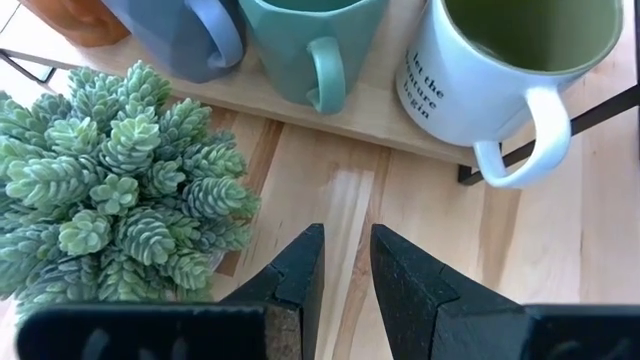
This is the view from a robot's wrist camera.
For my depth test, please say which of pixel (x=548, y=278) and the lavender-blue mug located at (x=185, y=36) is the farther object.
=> The farther one is pixel (x=548, y=278).
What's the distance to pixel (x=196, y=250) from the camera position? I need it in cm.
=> About 16.4 centimetres.
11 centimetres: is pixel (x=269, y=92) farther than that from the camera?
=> yes
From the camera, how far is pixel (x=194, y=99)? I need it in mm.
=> About 255 millimetres from the camera.
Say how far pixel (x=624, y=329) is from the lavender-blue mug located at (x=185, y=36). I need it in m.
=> It comes to 0.220 metres.
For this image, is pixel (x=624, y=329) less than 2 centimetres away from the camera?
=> no
